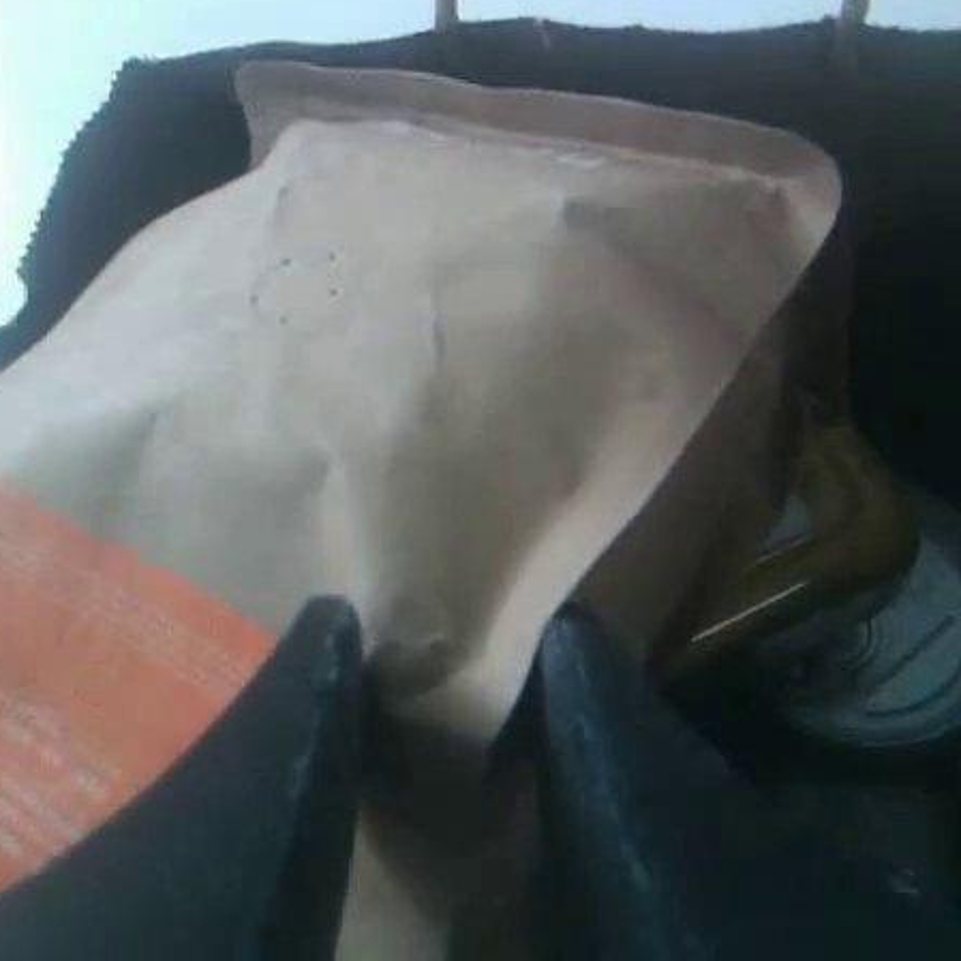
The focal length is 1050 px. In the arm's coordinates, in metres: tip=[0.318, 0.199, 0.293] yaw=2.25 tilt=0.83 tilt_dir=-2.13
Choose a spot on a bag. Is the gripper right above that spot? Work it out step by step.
Bag: at (444, 373)
Spot straight below the gripper: (440, 680)
Error right in the picture ≈ -0.001 m
Error up in the picture ≈ 0.039 m
Picture right, in the arm's axes = (cos(yaw), sin(yaw)) = (cos(2.25), sin(2.25)) = (-0.628, 0.778)
Picture up, in the arm's axes = (-sin(yaw), cos(yaw)) = (-0.778, -0.628)
Move = error right * picture right + error up * picture up = -0.001 * (-0.628, 0.778) + 0.039 * (-0.778, -0.628) = (-0.030, -0.025) m
New position = tip + move = (0.318, 0.199) + (-0.030, -0.025) = (0.288, 0.174) m
Distance to move = sqrt((-0.030)^2 + (-0.025)^2) = 0.039 m
Lined up (within 0.02 m)? 0.039 >= 0.02, so no
